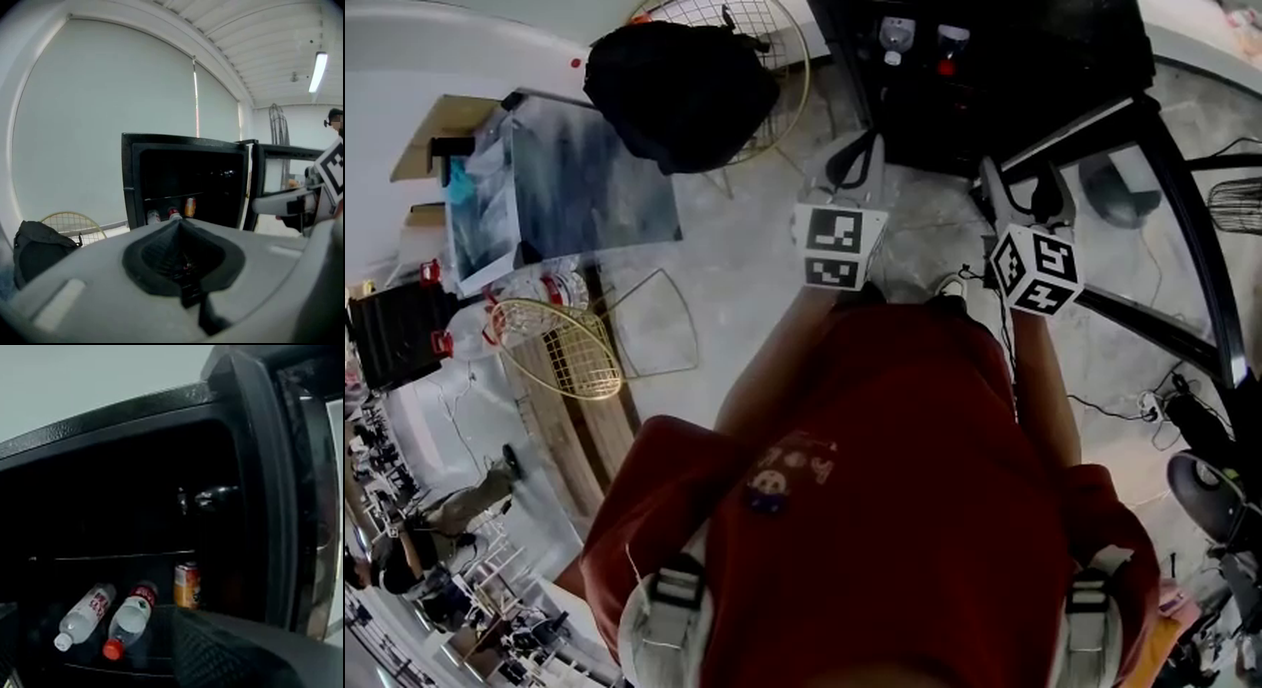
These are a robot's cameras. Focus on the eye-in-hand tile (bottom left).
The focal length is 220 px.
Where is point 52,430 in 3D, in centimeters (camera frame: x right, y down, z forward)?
(-12.1, -9.3, 19.5)

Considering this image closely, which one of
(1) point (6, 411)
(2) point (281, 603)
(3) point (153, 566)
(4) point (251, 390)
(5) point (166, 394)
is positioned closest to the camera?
(4) point (251, 390)

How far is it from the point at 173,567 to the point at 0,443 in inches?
18.11

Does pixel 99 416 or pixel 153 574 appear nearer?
pixel 99 416

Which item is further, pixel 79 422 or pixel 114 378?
pixel 114 378

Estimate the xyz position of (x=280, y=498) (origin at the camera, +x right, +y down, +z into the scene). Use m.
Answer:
(0.065, -0.010, 0.133)

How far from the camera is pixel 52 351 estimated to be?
692mm

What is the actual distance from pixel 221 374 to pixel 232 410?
33 mm

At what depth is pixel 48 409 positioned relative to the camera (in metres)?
0.729

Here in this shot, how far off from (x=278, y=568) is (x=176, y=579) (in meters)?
0.374

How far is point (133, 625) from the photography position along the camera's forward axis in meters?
0.425

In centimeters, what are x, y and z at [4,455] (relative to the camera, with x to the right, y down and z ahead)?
(-19.1, -7.4, 19.9)

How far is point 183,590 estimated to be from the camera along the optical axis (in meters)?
0.491

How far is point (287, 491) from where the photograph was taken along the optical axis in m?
0.131

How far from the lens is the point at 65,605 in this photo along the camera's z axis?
423 millimetres

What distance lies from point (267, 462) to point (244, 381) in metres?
0.052

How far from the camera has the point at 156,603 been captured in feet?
1.815

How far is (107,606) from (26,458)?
1.336 feet

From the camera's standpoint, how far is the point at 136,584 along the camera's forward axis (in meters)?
0.539

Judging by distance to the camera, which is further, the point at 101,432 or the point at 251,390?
the point at 101,432

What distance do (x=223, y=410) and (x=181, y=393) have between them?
0.137 ft

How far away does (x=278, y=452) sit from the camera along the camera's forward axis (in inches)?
5.00

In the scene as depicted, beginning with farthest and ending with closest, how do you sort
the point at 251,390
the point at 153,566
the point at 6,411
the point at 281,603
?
the point at 6,411
the point at 153,566
the point at 281,603
the point at 251,390
